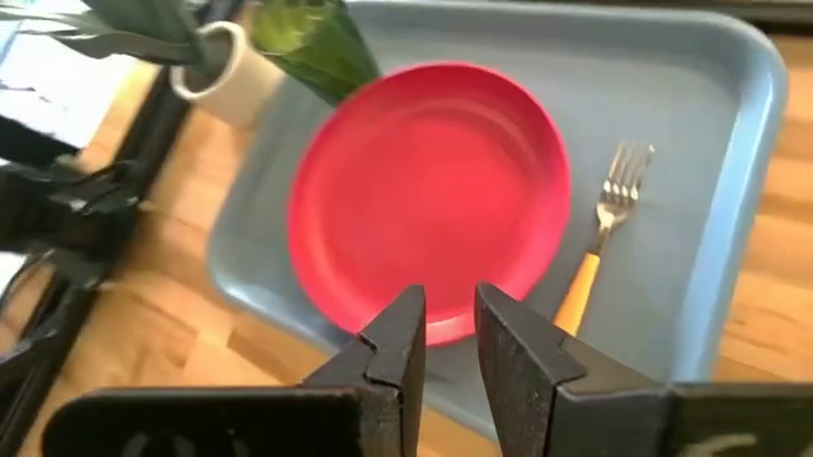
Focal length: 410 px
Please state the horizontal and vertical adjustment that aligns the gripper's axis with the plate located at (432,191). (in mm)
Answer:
Right by 4 millimeters, down by 43 millimeters
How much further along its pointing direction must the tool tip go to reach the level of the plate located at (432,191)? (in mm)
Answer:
Approximately 269 millimeters
